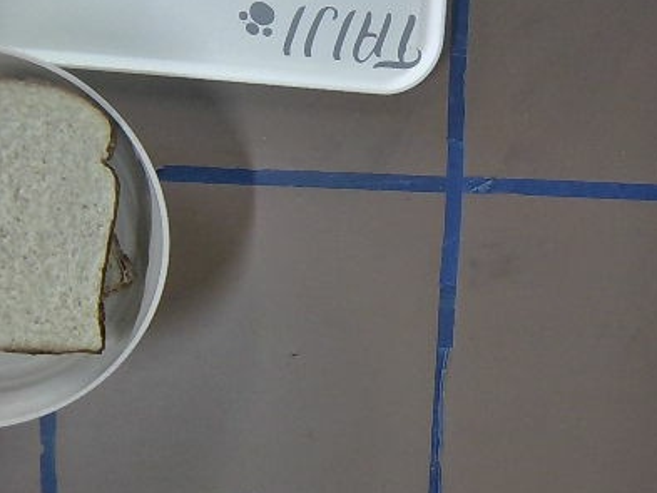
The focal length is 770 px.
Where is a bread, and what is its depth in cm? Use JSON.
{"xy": [4, 184], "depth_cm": 39.2}
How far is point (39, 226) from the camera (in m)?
0.395
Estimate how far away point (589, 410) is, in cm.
48.7
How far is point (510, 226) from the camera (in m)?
0.472
